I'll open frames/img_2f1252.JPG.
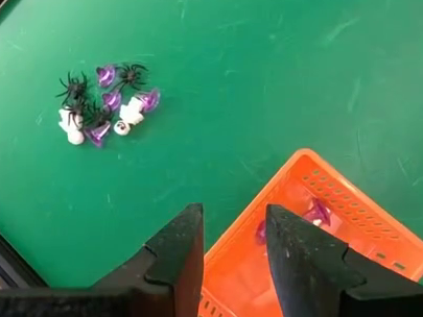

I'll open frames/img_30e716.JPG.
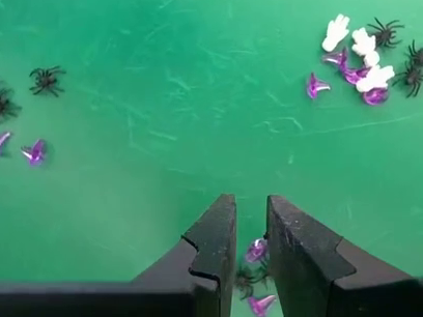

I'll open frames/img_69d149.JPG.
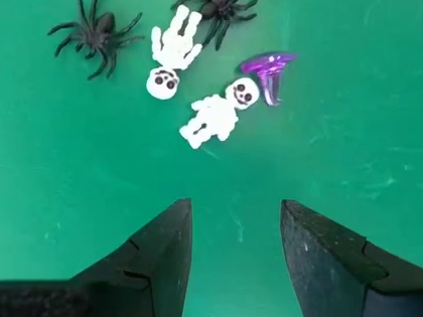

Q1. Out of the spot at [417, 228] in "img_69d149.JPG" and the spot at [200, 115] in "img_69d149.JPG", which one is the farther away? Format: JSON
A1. {"estimate": "spot at [417, 228] in \"img_69d149.JPG\""}

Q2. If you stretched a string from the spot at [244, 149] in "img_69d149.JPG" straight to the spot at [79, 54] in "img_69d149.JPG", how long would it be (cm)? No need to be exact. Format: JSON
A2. {"estimate_cm": 8}

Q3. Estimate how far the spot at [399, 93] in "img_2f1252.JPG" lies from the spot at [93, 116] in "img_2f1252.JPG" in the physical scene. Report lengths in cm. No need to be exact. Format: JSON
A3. {"estimate_cm": 27}

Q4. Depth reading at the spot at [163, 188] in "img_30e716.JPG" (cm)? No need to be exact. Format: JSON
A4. {"estimate_cm": 29}

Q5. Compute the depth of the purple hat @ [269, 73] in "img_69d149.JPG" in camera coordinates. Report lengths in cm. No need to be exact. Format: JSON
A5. {"estimate_cm": 14}

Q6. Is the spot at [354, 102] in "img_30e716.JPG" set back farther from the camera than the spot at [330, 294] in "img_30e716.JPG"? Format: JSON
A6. {"estimate": true}

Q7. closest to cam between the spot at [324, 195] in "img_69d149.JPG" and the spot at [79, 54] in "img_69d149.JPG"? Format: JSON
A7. {"estimate": "spot at [79, 54] in \"img_69d149.JPG\""}

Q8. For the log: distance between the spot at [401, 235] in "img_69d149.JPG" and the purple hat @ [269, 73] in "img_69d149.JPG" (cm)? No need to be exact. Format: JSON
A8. {"estimate_cm": 11}

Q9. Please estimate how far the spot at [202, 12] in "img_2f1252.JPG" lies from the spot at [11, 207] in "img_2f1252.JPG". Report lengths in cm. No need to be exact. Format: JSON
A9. {"estimate_cm": 26}

